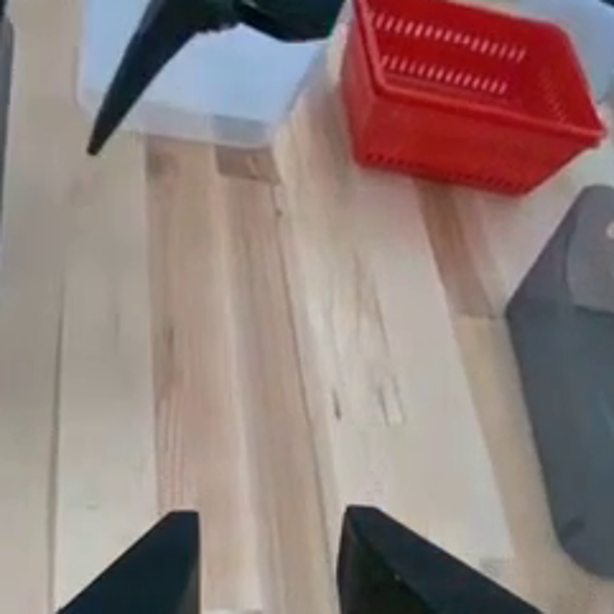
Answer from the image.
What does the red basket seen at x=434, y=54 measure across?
About 16 centimeters
